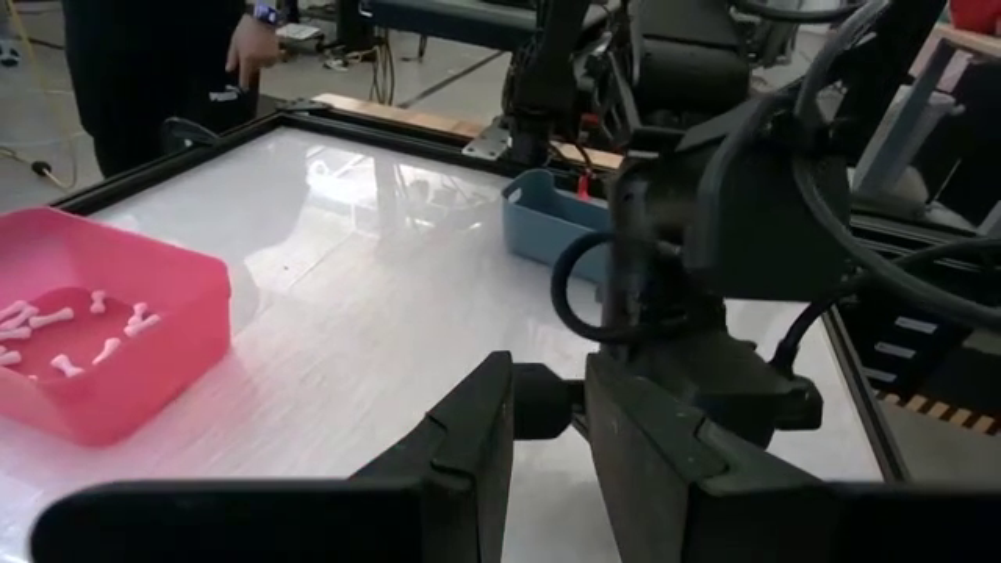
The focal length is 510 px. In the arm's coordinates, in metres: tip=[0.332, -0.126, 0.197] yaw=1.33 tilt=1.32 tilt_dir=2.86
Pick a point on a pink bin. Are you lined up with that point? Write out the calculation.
Pink bin: at (71, 257)
Where the gripper would land if lowered vertically: below the picture
Error right in the picture ≈ -0.323 m
Error up in the picture ≈ 0.254 m
Picture right, in the arm's axes = (cos(yaw), sin(yaw)) = (cos(1.33), sin(1.33)) = (0.238, 0.971)
Picture up, in the arm's axes = (-sin(yaw), cos(yaw)) = (-0.971, 0.238)
Move = error right × picture right + error up × picture up = -0.323 × (0.238, 0.971) + 0.254 × (-0.971, 0.238) = (-0.324, -0.253) m
Goal = tip + move = (0.332, -0.126) + (-0.324, -0.253) = (0.008, -0.379) m
Length of the move = √((-0.324)² + (-0.253)²) = 0.411 m
Lined up (within 0.02 m)? 0.411 ≥ 0.02, so no
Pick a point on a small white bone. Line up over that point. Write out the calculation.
Small white bone: at (39, 321)
Where the gripper would land if lowered vertically: below the picture
Error right in the picture ≈ -0.317 m
Error up in the picture ≈ 0.204 m
Picture right, in the arm's axes = (cos(yaw), sin(yaw)) = (cos(1.33), sin(1.33)) = (0.238, 0.971)
Picture up, in the arm's axes = (-sin(yaw), cos(yaw)) = (-0.971, 0.238)
Move = error right × picture right + error up × picture up = -0.317 × (0.238, 0.971) + 0.204 × (-0.971, 0.238) = (-0.274, -0.259) m
Goal = tip + move = (0.332, -0.126) + (-0.274, -0.259) = (0.058, -0.385) m
Length of the move = √((-0.274)² + (-0.259)²) = 0.377 m
Lined up already (within 0.02 m)? 0.377 ≥ 0.02, so no
